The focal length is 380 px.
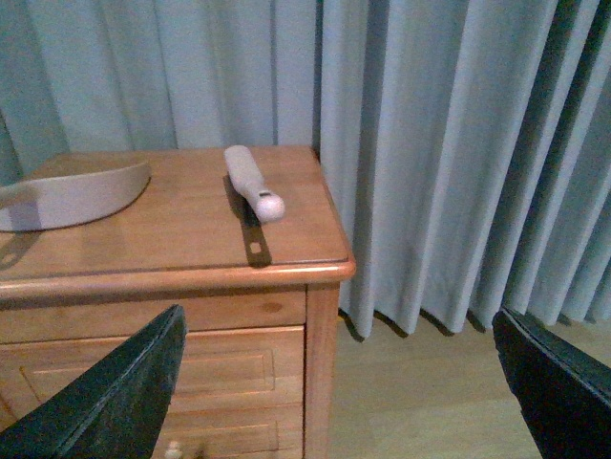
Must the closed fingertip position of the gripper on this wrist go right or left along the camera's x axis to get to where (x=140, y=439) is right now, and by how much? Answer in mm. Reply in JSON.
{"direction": "left", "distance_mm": 43}

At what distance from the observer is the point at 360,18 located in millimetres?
621

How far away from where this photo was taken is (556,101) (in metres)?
0.677

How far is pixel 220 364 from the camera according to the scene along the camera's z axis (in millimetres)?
466

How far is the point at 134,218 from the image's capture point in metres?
0.488

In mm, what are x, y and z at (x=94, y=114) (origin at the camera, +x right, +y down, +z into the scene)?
(-377, -213, 675)

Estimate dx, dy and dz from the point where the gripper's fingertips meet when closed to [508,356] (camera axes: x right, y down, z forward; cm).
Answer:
(4.3, 0.8, -0.7)

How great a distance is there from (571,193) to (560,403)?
0.955m

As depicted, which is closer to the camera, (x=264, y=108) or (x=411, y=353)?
(x=264, y=108)

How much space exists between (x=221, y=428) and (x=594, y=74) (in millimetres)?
844

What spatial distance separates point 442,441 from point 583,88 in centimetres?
73.5

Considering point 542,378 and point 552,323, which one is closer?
point 542,378

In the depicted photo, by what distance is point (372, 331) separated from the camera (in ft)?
3.506

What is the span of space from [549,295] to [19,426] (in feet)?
3.728

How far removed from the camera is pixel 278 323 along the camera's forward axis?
442 mm

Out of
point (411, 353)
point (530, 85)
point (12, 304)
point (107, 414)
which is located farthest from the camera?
point (411, 353)

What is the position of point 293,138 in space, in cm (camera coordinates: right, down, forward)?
(-2.2, -18.1, 72.5)

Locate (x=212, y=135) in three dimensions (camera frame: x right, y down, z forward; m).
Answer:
(-0.173, -0.182, 0.707)

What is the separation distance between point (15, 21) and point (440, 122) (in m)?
0.725

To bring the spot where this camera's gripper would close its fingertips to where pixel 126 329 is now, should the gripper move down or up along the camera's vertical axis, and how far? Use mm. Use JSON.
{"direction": "down", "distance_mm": 88}

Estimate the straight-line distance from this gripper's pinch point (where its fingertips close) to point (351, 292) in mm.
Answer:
869

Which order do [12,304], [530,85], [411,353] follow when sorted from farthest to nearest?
[411,353] → [530,85] → [12,304]

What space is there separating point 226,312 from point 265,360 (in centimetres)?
9.1

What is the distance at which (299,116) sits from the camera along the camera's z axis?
2.304 ft

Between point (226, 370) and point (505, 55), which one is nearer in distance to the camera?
point (226, 370)

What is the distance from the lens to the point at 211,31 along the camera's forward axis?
62.2 cm

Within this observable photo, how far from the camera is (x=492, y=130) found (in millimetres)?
736
